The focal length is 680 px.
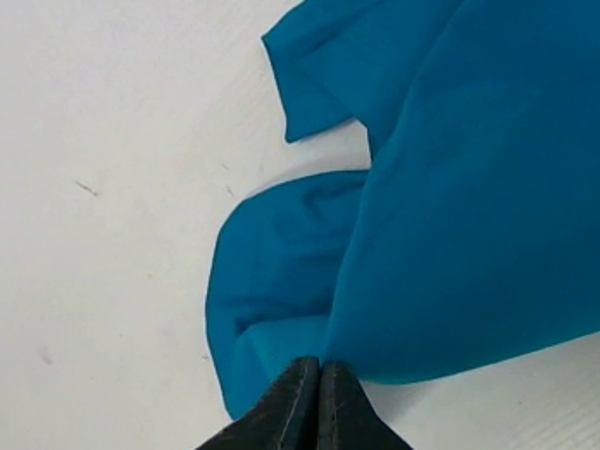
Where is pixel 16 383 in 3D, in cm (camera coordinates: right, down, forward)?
(-17.4, 9.8, 41.8)

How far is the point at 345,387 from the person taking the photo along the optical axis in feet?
0.387

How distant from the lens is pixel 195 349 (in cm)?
36.0

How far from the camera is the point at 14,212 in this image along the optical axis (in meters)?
0.406

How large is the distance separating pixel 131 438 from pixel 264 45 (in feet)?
0.750

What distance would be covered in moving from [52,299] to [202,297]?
103mm

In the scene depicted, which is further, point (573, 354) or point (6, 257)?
point (6, 257)

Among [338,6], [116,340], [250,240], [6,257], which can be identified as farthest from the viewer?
[6,257]

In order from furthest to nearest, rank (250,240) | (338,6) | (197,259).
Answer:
(197,259) → (250,240) → (338,6)

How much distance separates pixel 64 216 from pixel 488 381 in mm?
249

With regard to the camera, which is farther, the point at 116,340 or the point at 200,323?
the point at 116,340

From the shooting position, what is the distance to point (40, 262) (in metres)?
0.401

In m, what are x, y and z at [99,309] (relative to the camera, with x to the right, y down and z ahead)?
(-0.113, 0.048, 0.385)

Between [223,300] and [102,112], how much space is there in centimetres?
12.2

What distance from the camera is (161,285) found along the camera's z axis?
0.366 metres

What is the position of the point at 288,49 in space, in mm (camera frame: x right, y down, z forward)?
(-5, -80, 321)

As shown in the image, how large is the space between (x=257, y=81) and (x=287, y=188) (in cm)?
5.4

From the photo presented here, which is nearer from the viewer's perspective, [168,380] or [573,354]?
[573,354]

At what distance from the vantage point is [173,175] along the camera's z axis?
0.358 metres

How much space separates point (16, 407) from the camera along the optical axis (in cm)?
42.0

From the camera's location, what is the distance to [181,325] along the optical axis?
36.3 centimetres

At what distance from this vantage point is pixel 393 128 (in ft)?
0.972

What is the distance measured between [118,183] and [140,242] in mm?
34
